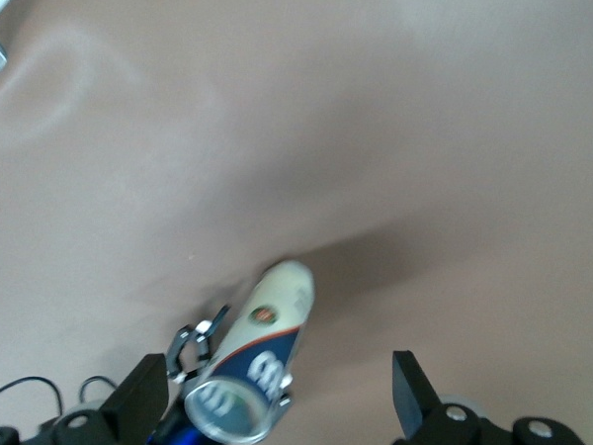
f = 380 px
Q: Figure out whether the can at (259, 360) or the surface at (70, 201) is nearer the camera.
A: the can at (259, 360)
Q: From this vantage point, how far off is the surface at (415, 209)?
A: 42.8 centimetres
Q: Does the surface at (504, 263) lie farther from the camera than the surface at (547, 108)?
A: yes
Q: Quick one: depth of the surface at (311, 82)?
A: 39.2 centimetres
Q: What's the depth of the surface at (248, 10) in this frame?
A: 37.4 centimetres
Q: Guess how far the surface at (313, 8) is from the lens.
A: 36.1 centimetres
